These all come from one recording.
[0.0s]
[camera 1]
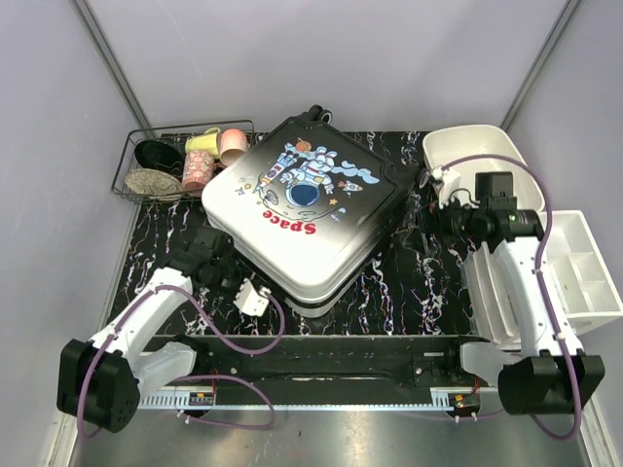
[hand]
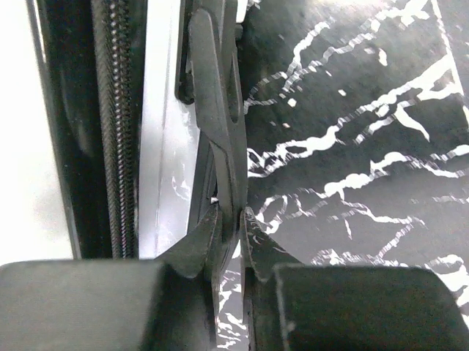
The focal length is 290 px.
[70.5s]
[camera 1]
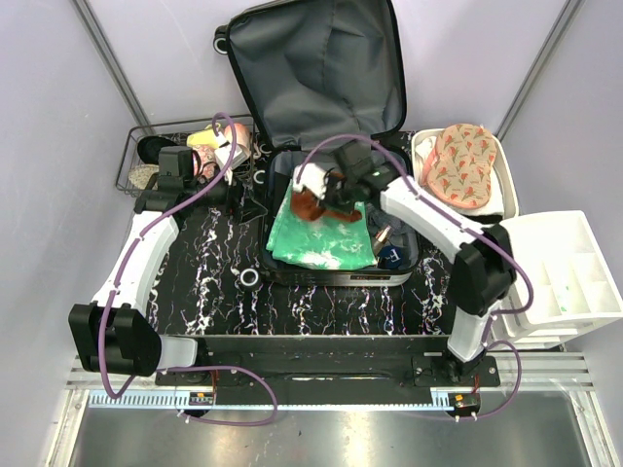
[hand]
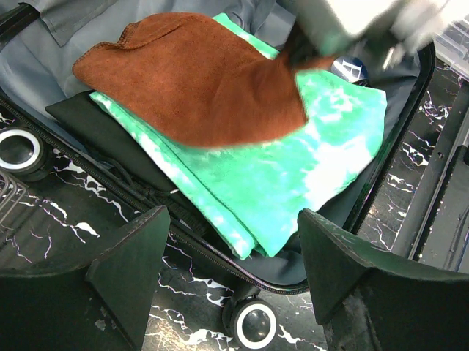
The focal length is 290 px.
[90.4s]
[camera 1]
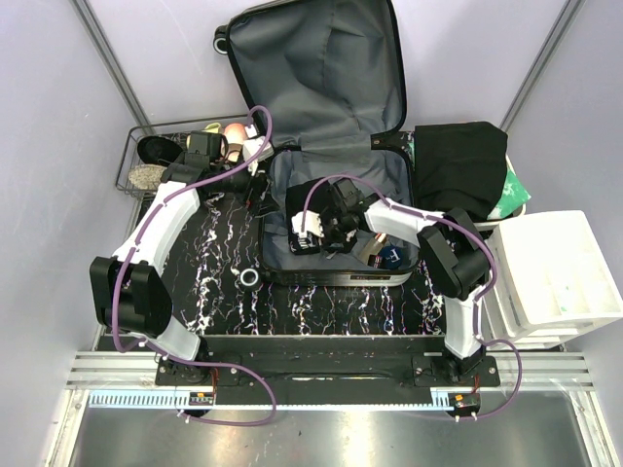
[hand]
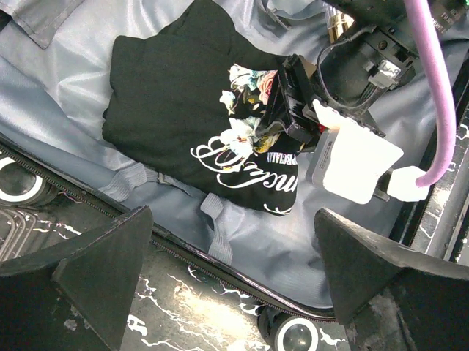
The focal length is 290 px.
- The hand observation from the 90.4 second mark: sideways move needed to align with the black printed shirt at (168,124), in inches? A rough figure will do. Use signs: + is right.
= -3
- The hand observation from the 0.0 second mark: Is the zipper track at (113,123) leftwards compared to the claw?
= yes
